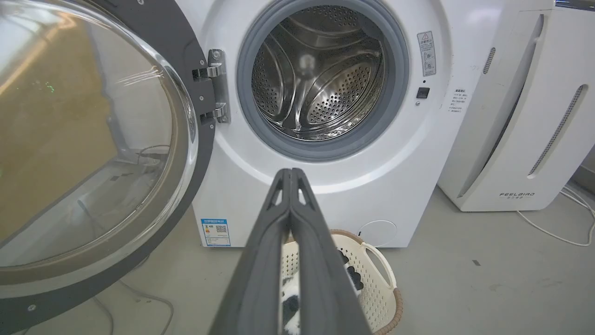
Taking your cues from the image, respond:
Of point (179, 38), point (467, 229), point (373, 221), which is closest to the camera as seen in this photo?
point (179, 38)

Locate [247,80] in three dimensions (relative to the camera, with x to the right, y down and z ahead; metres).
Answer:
(-0.093, -0.158, 0.442)

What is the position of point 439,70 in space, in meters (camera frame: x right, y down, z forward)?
(0.285, -0.180, 0.434)

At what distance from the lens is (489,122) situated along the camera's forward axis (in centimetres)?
71.6

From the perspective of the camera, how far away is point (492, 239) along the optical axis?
74.3 cm

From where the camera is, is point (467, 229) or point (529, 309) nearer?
point (529, 309)

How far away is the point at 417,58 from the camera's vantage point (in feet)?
1.398

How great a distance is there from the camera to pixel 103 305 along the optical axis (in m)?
0.536

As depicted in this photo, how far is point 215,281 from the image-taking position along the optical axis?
23.84 inches

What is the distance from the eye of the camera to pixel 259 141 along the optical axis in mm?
510

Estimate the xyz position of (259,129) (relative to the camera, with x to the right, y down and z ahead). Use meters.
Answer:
(-0.077, -0.070, 0.494)

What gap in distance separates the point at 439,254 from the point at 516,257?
25.2cm

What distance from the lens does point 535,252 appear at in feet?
2.268

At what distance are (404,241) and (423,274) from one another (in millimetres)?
102

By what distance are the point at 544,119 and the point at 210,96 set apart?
919 millimetres

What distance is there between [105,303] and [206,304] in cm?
25.3

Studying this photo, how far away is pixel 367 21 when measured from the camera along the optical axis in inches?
16.53

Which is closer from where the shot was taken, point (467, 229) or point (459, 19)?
point (459, 19)

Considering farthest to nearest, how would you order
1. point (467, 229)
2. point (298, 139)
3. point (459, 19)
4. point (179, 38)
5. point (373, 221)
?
point (467, 229)
point (373, 221)
point (298, 139)
point (459, 19)
point (179, 38)

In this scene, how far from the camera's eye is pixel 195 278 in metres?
0.612

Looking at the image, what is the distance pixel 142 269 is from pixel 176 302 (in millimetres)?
160

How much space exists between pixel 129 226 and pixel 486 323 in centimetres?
78.6
